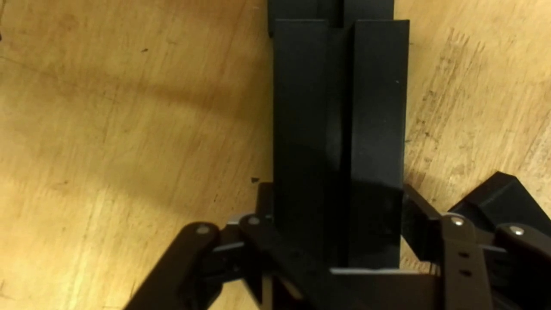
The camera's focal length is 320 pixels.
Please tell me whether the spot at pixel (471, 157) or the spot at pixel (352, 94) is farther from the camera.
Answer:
Probably the spot at pixel (471, 157).
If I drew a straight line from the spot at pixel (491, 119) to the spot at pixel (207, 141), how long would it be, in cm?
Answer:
Around 16.5 centimetres, point to point.
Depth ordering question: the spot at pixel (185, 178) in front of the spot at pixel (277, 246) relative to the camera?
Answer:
No
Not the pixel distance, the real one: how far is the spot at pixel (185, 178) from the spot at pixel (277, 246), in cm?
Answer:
10.5 centimetres or so.
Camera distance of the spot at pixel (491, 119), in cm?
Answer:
It's roughly 18.2 centimetres from the lens.
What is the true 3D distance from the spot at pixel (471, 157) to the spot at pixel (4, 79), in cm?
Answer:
27.1 centimetres
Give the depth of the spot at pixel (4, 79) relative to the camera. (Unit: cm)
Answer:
Close to 17.8 centimetres.
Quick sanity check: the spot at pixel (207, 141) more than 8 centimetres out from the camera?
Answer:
Yes
